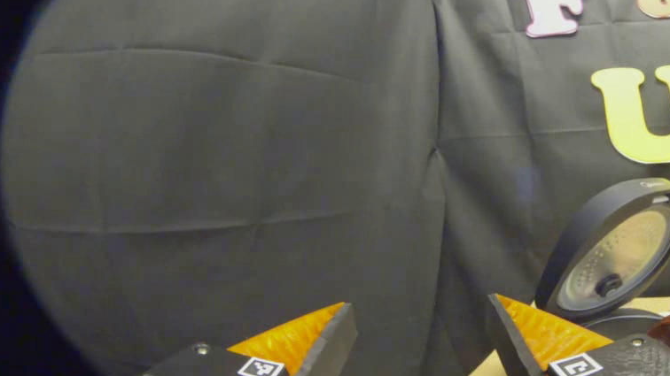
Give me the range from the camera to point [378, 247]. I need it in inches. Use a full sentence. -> From the lens, point [378, 247] is about 30.7 inches away.
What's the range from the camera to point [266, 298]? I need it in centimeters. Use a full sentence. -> Seen from the camera, point [266, 298] lies at a depth of 60.4 centimeters.
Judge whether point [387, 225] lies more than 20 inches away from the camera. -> Yes.
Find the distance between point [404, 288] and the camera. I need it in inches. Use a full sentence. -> From the viewpoint of this photo, point [404, 288] is 32.1 inches away.
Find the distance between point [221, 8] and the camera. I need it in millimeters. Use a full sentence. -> The estimated depth of point [221, 8] from the camera is 522 millimeters.
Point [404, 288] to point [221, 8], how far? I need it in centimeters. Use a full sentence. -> Point [404, 288] and point [221, 8] sit about 102.3 centimeters from each other.
